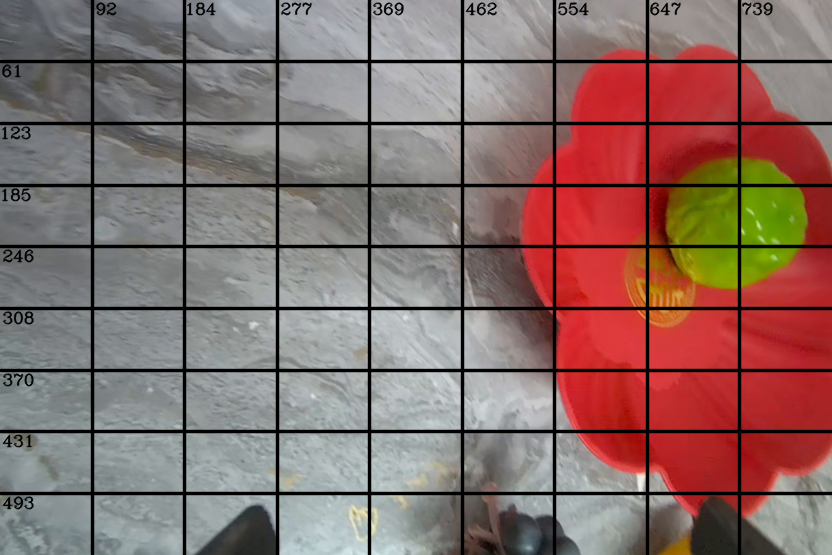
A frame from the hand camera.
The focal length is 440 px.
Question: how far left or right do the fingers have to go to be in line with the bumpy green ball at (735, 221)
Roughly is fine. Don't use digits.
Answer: right six inches

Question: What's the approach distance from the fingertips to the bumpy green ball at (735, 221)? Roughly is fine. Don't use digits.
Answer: seven inches

